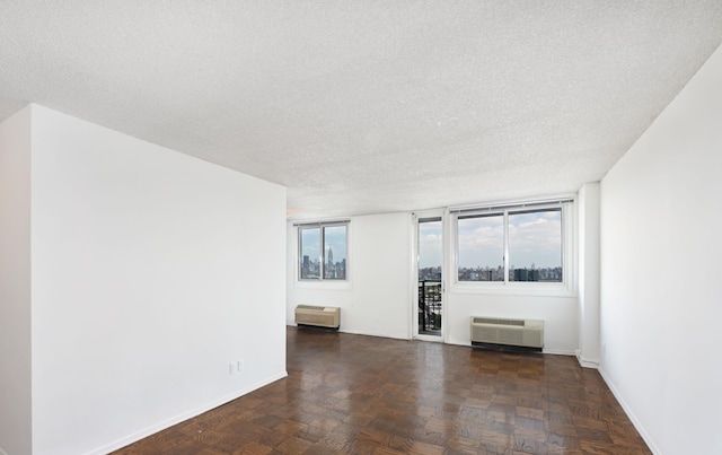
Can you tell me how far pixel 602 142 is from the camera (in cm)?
280

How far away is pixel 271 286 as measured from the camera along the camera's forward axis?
4.06 metres

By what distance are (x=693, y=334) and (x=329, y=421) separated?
2588 millimetres

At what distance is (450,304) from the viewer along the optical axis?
587 cm

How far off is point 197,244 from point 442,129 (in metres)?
2.37

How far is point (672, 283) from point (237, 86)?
2.82 metres

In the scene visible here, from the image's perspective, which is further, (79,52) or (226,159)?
(226,159)

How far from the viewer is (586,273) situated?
171 inches

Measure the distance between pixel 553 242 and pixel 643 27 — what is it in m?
4.45

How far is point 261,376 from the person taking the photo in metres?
3.83

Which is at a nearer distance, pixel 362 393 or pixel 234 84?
pixel 234 84

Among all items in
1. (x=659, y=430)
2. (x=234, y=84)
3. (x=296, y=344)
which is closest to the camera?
(x=234, y=84)

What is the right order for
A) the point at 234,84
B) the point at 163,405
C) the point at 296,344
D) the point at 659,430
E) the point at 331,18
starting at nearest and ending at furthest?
the point at 331,18 < the point at 234,84 < the point at 659,430 < the point at 163,405 < the point at 296,344

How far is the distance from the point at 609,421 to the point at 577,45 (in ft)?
9.99

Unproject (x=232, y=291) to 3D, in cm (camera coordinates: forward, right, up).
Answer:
(354, -131, -66)

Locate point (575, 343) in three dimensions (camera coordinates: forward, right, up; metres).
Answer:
(4.98, 3.09, -1.67)

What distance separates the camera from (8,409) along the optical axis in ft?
7.45

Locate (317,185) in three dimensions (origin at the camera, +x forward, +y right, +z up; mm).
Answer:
(4336, -544, 523)

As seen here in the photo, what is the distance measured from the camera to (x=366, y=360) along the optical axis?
4.88 metres

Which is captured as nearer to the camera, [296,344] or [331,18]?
[331,18]

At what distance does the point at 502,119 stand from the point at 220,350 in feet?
10.4

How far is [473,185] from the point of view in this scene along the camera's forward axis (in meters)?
4.38

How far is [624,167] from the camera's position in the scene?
3150 mm
